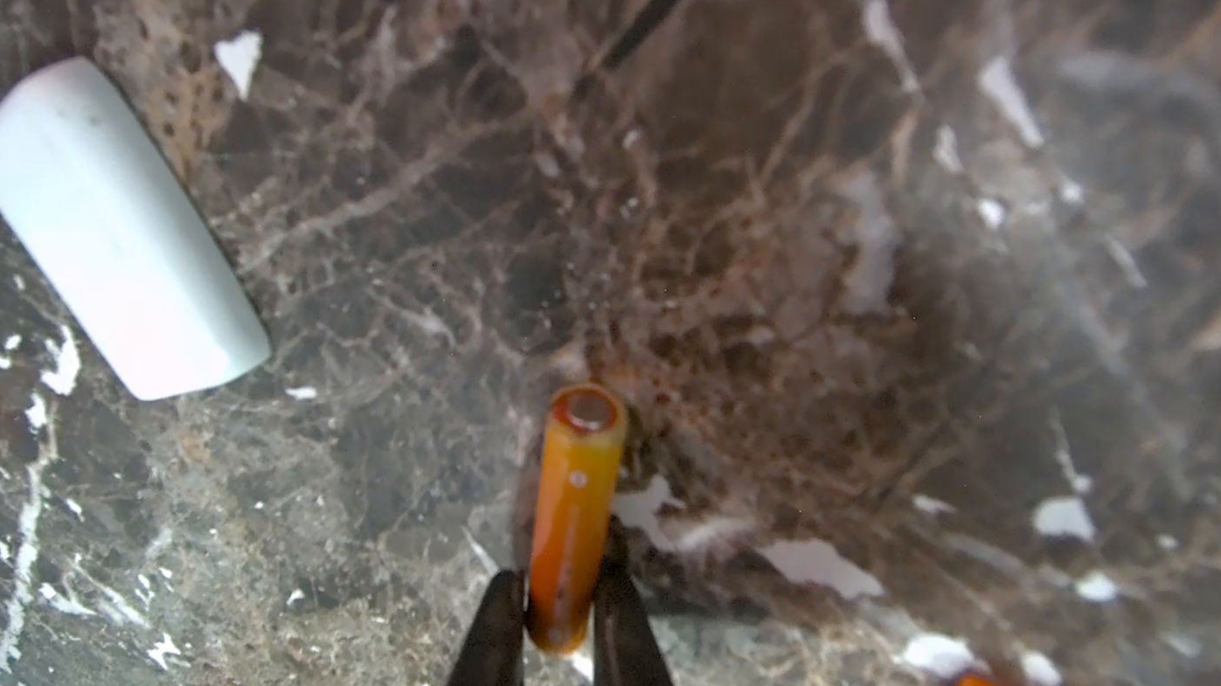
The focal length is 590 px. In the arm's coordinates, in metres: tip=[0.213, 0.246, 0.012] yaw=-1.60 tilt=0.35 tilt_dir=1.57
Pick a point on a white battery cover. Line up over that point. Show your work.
White battery cover: pixel (115, 230)
Spot straight below the gripper: (550, 594)
Offset right in the image ≈ -0.066 m
Offset up in the image ≈ 0.051 m
Image right, in the arm's axes = (cos(yaw), sin(yaw)) = (cos(-1.60), sin(-1.60)) = (-0.029, -1.000)
Image up, in the arm's axes = (-sin(yaw), cos(yaw)) = (1.000, -0.029)
Move = offset right · image right + offset up · image up = -0.066 · (-0.029, -1.000) + 0.051 · (1.000, -0.029) = (0.053, 0.065) m
New position = tip + move = (0.213, 0.246) + (0.053, 0.065) = (0.266, 0.311) m
Length of the move = √(0.053² + 0.065²) = 0.084 m
Lined up before moving (within 0.02 m)? 0.084 ≥ 0.02, so no
